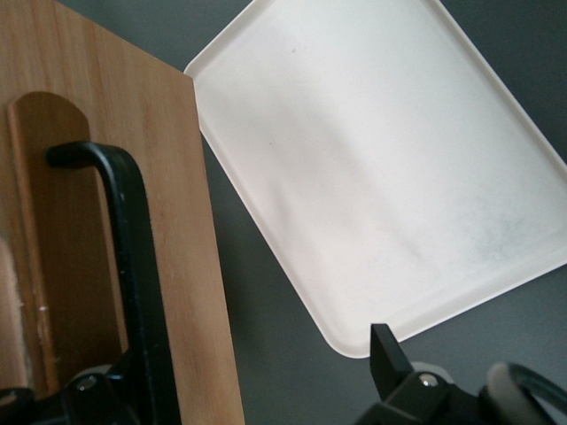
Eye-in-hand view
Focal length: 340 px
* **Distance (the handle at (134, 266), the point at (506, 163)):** 31.7 cm
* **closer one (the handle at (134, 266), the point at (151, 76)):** the handle at (134, 266)
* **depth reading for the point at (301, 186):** 37.0 cm
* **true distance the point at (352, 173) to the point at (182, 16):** 28.2 cm
